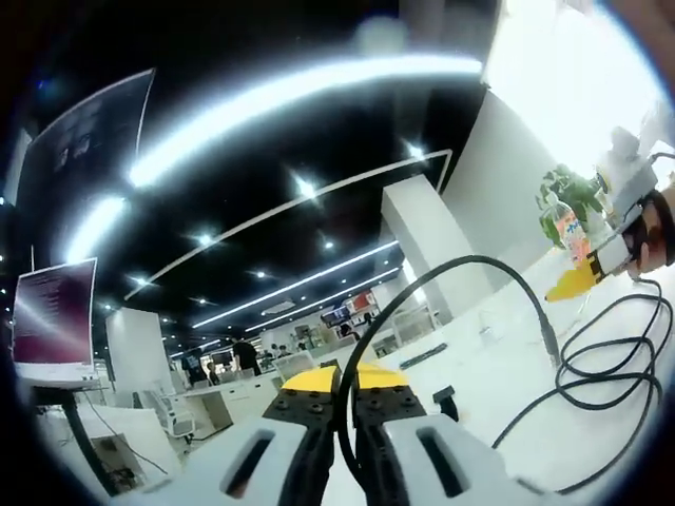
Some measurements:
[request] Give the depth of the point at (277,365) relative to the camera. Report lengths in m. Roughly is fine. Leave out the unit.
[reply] 1.97
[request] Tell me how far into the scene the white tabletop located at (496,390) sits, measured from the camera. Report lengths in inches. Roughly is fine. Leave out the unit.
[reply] 8
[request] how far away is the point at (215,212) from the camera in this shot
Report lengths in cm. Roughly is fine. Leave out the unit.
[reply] 253
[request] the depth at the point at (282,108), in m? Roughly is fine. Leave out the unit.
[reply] 1.76
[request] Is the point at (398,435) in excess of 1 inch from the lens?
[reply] Yes.
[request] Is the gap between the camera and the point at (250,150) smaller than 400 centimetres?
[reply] Yes.
